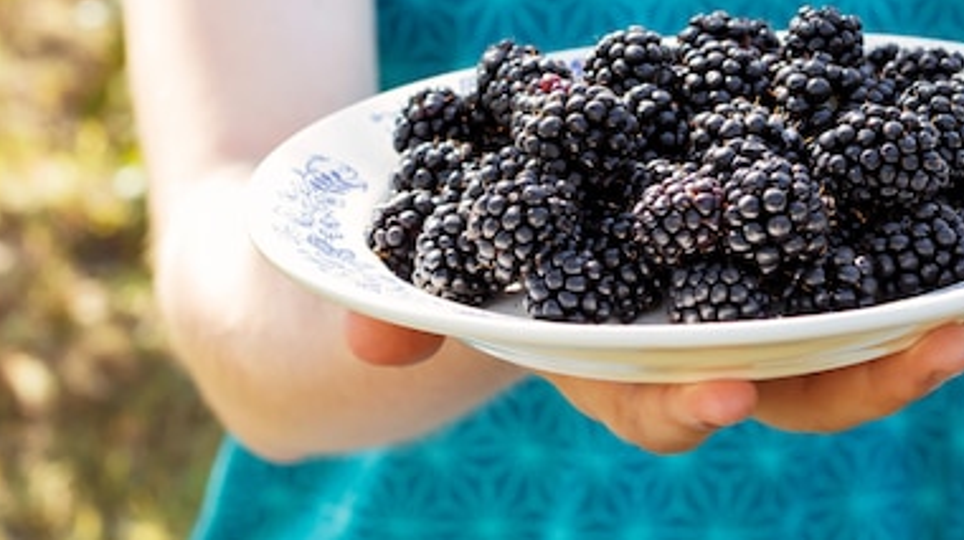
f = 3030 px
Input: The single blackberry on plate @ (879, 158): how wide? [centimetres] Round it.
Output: I'd say 2 cm.
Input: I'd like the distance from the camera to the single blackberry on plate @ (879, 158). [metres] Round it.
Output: Looks like 0.68 m.
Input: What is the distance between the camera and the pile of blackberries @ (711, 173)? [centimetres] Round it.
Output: Looks like 67 cm.
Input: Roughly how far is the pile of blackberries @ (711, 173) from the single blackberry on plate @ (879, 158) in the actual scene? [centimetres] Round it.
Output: I'd say 4 cm.
